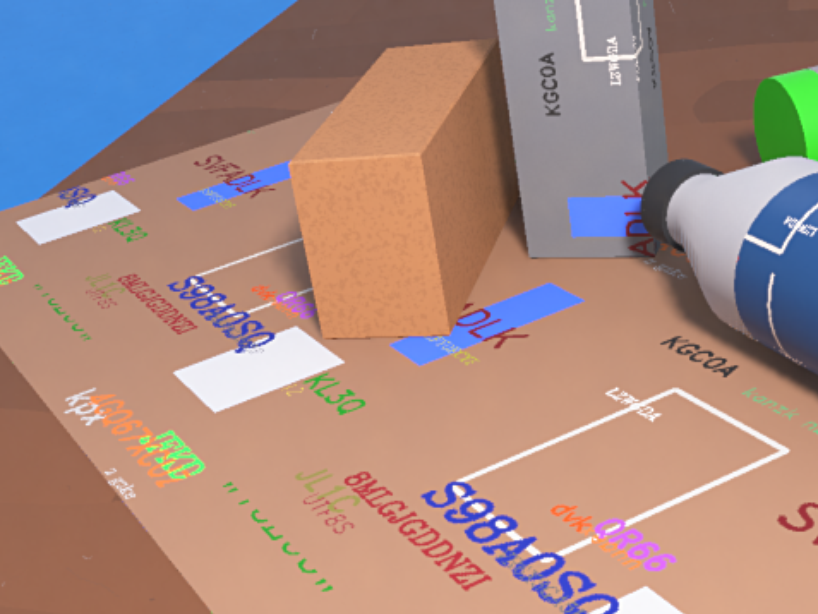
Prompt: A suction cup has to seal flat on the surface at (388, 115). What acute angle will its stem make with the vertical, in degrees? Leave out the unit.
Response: 0

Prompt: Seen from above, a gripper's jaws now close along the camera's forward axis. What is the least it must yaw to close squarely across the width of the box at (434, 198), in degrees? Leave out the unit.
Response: 75

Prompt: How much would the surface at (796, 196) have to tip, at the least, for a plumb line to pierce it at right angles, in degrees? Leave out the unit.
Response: 20

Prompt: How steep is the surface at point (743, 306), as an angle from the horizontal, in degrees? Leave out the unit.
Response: 83

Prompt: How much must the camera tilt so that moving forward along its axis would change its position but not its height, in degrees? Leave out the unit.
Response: 25

